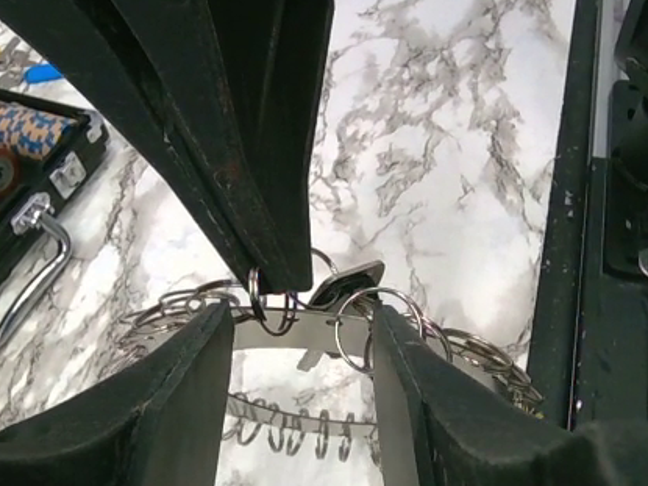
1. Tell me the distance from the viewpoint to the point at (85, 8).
approx. 10.8 cm
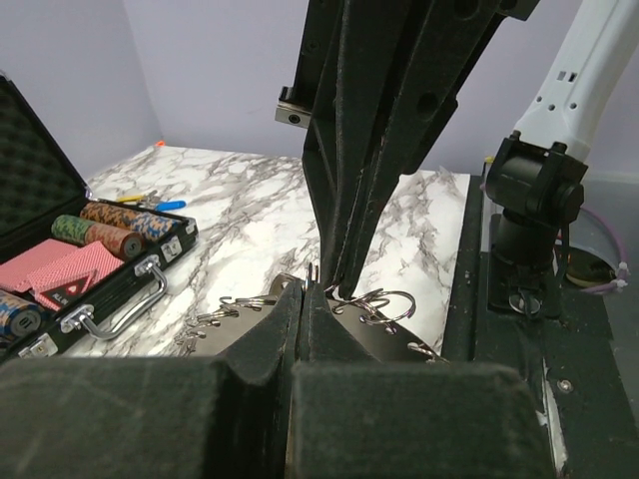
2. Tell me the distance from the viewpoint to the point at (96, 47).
approx. 75.5 cm
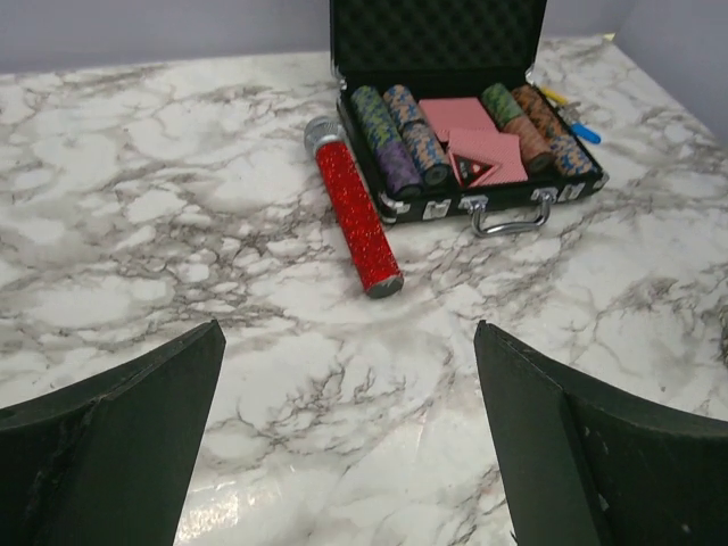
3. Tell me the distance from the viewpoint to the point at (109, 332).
approx. 38.0 cm
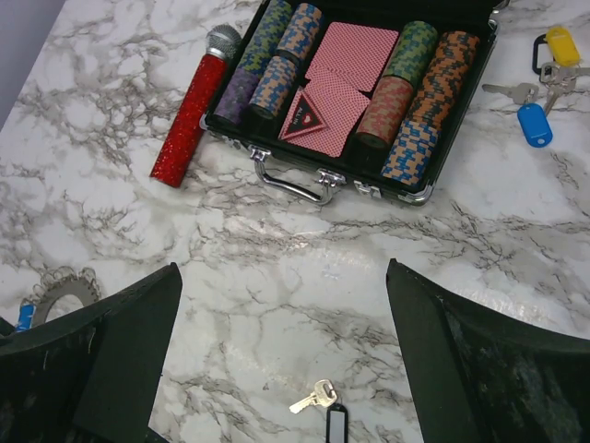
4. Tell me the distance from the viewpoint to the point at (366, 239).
approx. 39.2 cm
